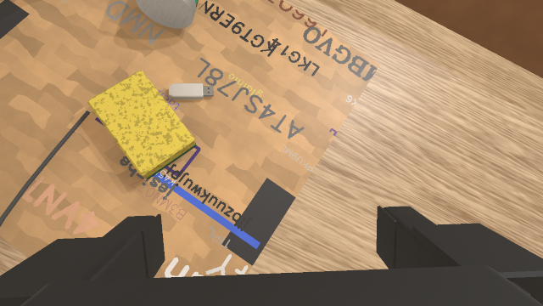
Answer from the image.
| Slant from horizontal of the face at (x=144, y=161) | 0 deg |
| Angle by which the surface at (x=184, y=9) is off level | 89 deg |
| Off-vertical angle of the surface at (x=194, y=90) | 90 deg |
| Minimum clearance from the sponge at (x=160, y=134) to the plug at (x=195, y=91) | 9 mm |
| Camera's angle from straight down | 17 deg |
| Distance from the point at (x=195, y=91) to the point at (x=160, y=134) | 68 mm |
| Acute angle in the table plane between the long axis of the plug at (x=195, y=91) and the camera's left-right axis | 4 deg |
